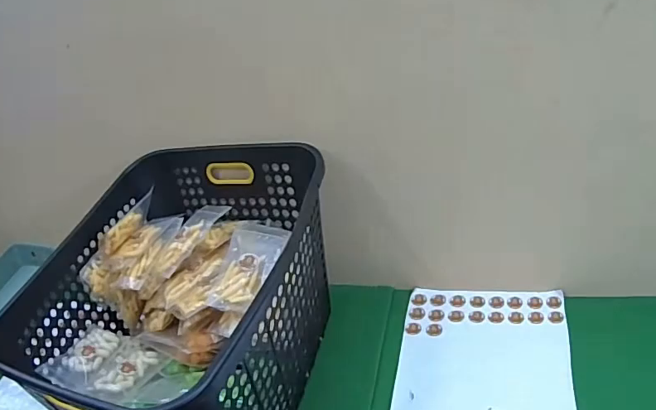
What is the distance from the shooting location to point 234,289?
760 millimetres

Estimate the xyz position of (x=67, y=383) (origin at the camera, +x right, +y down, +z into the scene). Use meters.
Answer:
(-0.435, 0.284, 0.715)

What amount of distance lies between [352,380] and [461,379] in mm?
193

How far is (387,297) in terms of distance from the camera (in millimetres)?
1034

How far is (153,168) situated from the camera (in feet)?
3.172

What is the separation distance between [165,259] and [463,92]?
0.569 metres

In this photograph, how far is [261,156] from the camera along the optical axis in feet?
3.048

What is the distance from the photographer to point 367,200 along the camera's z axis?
95.5 cm

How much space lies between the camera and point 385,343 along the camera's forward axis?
937 millimetres

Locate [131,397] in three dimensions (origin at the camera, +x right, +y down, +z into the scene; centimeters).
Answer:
(-29.9, 27.9, 67.5)

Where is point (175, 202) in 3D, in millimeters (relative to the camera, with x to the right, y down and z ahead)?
(-320, -5, 1031)

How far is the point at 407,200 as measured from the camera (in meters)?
0.931

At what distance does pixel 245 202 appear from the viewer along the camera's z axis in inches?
38.64

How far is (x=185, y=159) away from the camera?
990 mm
